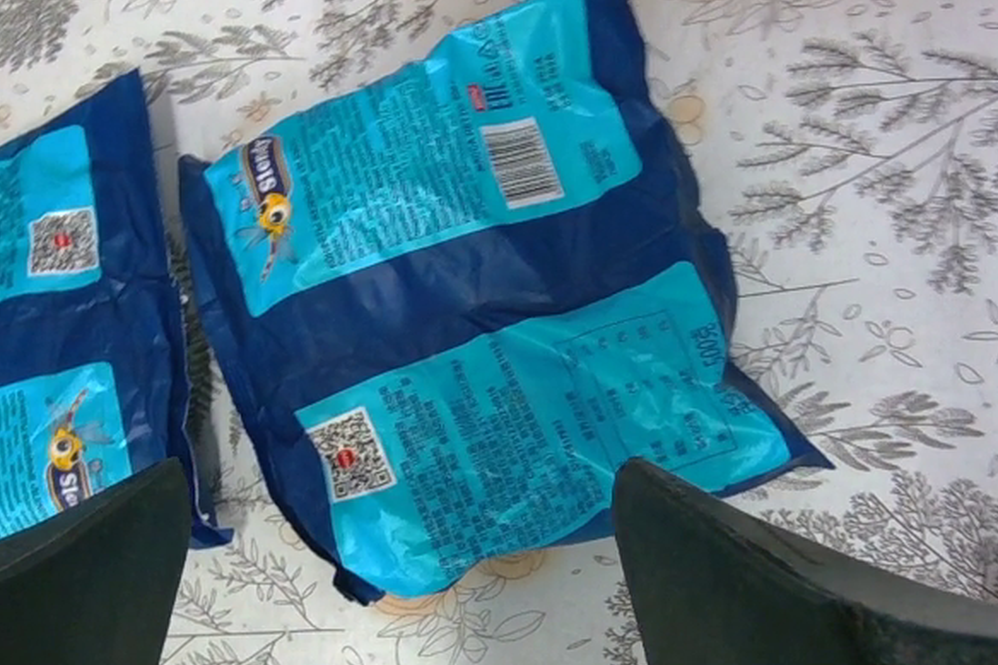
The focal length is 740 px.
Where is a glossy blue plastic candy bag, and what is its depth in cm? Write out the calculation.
Pixel: (458, 255)
Endpoints: (243, 418), (703, 220)
Size in pixels = sqrt((703 - 243)^2 + (418 - 220)^2) = 501 px
Actual size: about 17.6 cm
Depth = focal length * actual size / size in pixels = 740 * 17.6 / 501 = 26.0 cm
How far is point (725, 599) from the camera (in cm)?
9.7
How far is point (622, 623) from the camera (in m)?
0.266
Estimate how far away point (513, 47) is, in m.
0.260
